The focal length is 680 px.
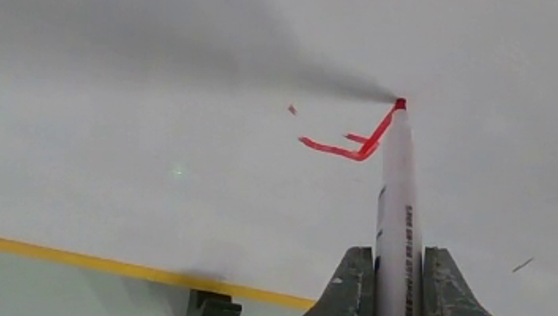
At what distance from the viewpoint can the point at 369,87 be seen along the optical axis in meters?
0.182

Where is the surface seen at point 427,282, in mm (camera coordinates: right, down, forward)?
(25, 21, 113)

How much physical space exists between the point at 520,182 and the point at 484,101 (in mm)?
40

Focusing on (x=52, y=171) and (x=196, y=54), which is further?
(x=52, y=171)

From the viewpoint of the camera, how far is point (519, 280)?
0.251 metres

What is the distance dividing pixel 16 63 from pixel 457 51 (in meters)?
0.109

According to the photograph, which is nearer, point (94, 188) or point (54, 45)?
point (54, 45)

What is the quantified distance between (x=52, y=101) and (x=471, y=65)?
0.110 m

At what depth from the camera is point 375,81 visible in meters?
0.181

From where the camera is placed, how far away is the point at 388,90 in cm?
18.3

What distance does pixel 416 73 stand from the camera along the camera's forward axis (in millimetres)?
178

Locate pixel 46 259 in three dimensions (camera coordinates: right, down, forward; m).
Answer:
(-0.075, 0.034, 0.244)

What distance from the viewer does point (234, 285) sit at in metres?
0.255

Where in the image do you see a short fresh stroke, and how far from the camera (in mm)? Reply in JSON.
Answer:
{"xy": [364, 150], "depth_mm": 201}

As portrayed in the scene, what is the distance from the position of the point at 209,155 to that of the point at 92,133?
32mm

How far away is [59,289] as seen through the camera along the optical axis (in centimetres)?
26.4

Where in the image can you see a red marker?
(395, 207)

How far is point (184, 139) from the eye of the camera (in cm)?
20.0
